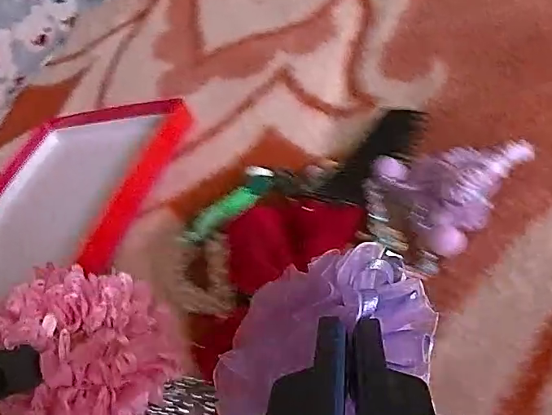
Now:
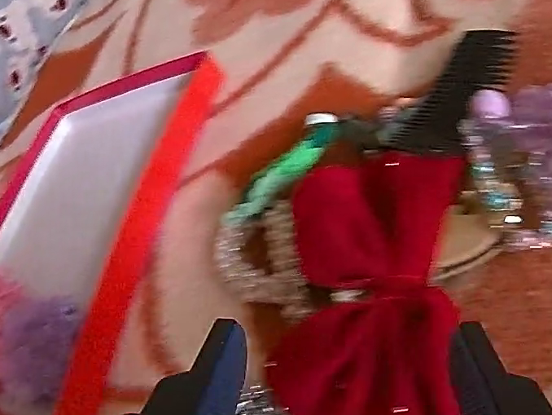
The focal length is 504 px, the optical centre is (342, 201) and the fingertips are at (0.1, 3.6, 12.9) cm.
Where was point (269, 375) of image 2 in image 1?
[199, 370]
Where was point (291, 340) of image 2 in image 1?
[220, 343]
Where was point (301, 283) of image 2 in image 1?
[231, 298]
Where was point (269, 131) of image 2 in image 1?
[214, 178]
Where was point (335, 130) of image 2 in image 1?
[269, 181]
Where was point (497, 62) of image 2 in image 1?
[408, 136]
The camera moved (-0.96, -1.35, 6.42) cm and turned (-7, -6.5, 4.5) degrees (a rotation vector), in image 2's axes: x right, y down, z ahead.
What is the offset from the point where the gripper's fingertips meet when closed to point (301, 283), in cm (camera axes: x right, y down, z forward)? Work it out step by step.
Match in image 1: (231, 298)
Lens distortion: small
Without the rotation = (231, 298) rotated by (7, 6.5, -4.5) degrees = (296, 240)
Parallax in y = 240 − 283 = -43 px
Pixels from centre = 240 − 201 = 39 px
Depth = (focal length × move down − pixels from centre × move ahead) / parallax = (504 × (-1.35) − 39 × 6.42) / (-43) = (-680.4 − 250.38) / (-43) = -930.78 / (-43) = 21.6 cm
Right of the camera = (x − centre x) × depth / focal length = (301 − 342) × 21.6 / 504 = -1.8 cm
Down from the camera = (y − centre y) × depth / focal length = (283 − 201) × 21.6 / 504 = 3.5 cm
From the fingertips = (right, down, depth) − fingertips = (-1.8, 3.5, 21.6) − (0.1, 3.6, 12.9) = (-1.9, -0.1, 8.7) cm
Between the fingers? no
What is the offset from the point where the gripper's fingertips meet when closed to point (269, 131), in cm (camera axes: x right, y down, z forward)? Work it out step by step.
Match in image 1: (214, 178)
Lens distortion: small
Without the rotation = (214, 178) rotated by (7, 6.5, -4.5) degrees = (268, 125)
Parallax in y = 125 − 131 = -6 px, too small to triangulate
Estimated depth ≈ 32.1 cm
Right of the camera = (x − centre x) × depth / focal length = (269 − 342) × 32.1 / 504 = -4.6 cm
Down from the camera = (y − centre y) × depth / focal length = (131 − 201) × 32.1 / 504 = -4.5 cm
From the fingertips = (right, down, depth) − fingertips = (-4.6, -4.5, 32.1) − (0.1, 3.6, 12.9) = (-4.7, -8.1, 19.2) cm
Between the fingers? no
